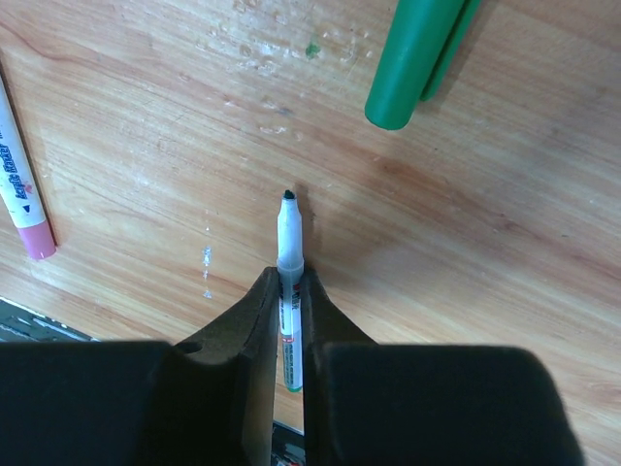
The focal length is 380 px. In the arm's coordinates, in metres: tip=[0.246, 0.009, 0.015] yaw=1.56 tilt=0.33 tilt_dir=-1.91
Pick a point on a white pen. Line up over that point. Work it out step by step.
White pen: pixel (289, 262)
Going straight down, the gripper lands at: (295, 271)
Offset right in the picture ≈ 0.001 m
Offset up in the picture ≈ 0.016 m
Picture right, in the arm's axes = (cos(yaw), sin(yaw)) = (cos(1.56), sin(1.56)) = (0.011, 1.000)
Picture up, in the arm's axes = (-sin(yaw), cos(yaw)) = (-1.000, 0.011)
Move = offset right · picture right + offset up · picture up = 0.001 · (0.011, 1.000) + 0.016 · (-1.000, 0.011) = (-0.016, 0.001) m
New position = tip + move = (0.246, 0.009) + (-0.016, 0.001) = (0.230, 0.010) m
Length of the move = √((-0.016)² + 0.001²) = 0.016 m
Lined up before moving (within 0.02 m)? 0.016 < 0.02, so yes
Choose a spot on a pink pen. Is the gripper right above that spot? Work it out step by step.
Pink pen: pixel (17, 188)
Going straight down, the gripper lands at: (295, 271)
Offset right in the picture ≈ -0.123 m
Offset up in the picture ≈ 0.020 m
Picture right, in the arm's axes = (cos(yaw), sin(yaw)) = (cos(1.56), sin(1.56)) = (0.011, 1.000)
Picture up, in the arm's axes = (-sin(yaw), cos(yaw)) = (-1.000, 0.011)
Move = offset right · picture right + offset up · picture up = -0.123 · (0.011, 1.000) + 0.020 · (-1.000, 0.011) = (-0.021, -0.123) m
New position = tip + move = (0.246, 0.009) + (-0.021, -0.123) = (0.225, -0.114) m
Length of the move = √((-0.021)² + (-0.123)²) = 0.125 m
Lined up (within 0.02 m)? 0.125 ≥ 0.02, so no
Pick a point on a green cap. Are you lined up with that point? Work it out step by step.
Green cap: pixel (428, 29)
Going straight down, the gripper lands at: (295, 271)
Offset right in the picture ≈ 0.033 m
Offset up in the picture ≈ 0.096 m
Picture right, in the arm's axes = (cos(yaw), sin(yaw)) = (cos(1.56), sin(1.56)) = (0.011, 1.000)
Picture up, in the arm's axes = (-sin(yaw), cos(yaw)) = (-1.000, 0.011)
Move = offset right · picture right + offset up · picture up = 0.033 · (0.011, 1.000) + 0.096 · (-1.000, 0.011) = (-0.096, 0.034) m
New position = tip + move = (0.246, 0.009) + (-0.096, 0.034) = (0.150, 0.043) m
Length of the move = √((-0.096)² + 0.034²) = 0.102 m
Lined up (within 0.02 m)? 0.102 ≥ 0.02, so no
